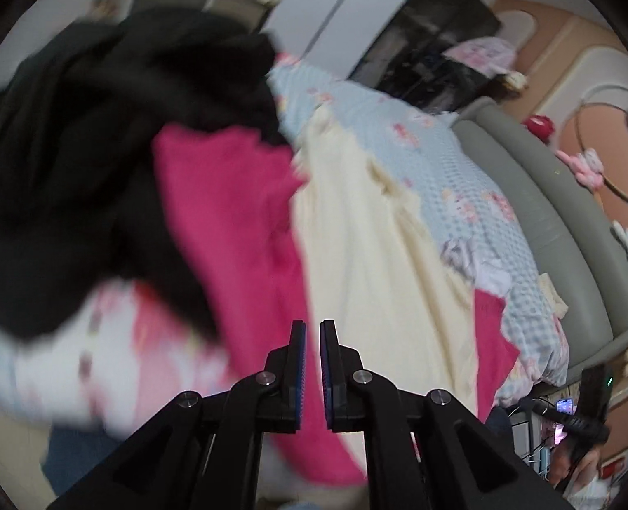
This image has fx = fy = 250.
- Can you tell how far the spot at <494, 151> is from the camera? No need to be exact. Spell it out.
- One hundred three centimetres
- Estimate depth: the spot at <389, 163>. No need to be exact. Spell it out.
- Sixty-six centimetres
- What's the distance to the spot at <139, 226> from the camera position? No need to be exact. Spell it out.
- Fifteen centimetres
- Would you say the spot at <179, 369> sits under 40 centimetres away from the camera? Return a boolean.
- True
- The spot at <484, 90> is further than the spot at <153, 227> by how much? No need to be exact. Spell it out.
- One hundred four centimetres
